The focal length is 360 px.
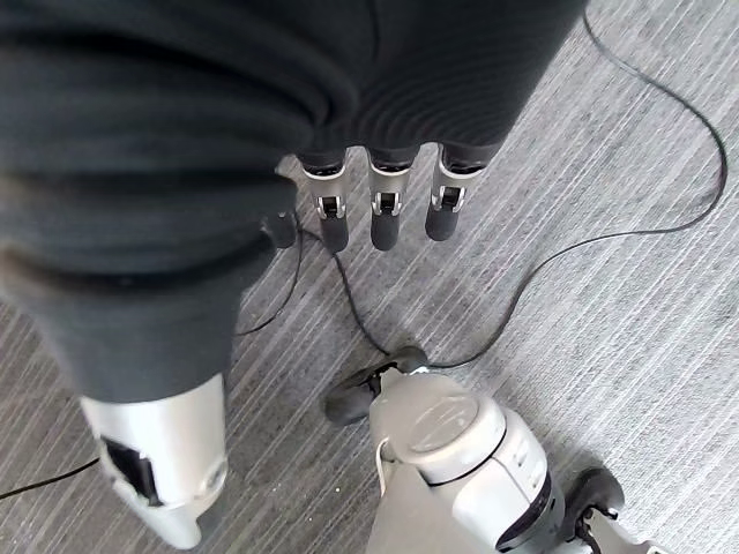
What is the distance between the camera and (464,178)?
14.7cm

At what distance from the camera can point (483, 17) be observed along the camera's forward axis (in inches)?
2.20

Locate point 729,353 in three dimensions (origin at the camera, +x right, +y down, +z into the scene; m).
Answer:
(0.552, 0.086, 0.523)

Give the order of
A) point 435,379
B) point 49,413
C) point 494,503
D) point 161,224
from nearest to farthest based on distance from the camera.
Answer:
point 161,224, point 494,503, point 435,379, point 49,413

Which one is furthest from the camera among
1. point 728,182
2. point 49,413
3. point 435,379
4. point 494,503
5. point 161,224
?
point 49,413

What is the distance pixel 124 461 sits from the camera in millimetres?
48

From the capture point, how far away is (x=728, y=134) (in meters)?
0.516

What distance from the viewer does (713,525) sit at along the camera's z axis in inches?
21.11

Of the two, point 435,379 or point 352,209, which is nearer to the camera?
point 435,379

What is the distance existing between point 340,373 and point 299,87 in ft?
1.802

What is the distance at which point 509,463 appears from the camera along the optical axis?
0.231m

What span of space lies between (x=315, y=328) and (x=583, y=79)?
0.547 metres

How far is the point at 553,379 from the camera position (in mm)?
554

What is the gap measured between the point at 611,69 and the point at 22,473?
1.208 metres

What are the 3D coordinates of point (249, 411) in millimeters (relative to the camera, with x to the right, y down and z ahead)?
(-169, 193, 603)

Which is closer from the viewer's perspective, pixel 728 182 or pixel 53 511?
pixel 728 182

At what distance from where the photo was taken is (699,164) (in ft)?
1.706

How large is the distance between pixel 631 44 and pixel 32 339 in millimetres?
1086

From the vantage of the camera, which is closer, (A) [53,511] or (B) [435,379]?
(B) [435,379]

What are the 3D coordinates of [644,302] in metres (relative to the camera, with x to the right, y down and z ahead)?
(0.433, 0.011, 0.537)

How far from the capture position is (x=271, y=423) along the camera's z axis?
599mm

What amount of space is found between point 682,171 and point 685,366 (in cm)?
28.6

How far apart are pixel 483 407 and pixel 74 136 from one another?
25.6 cm
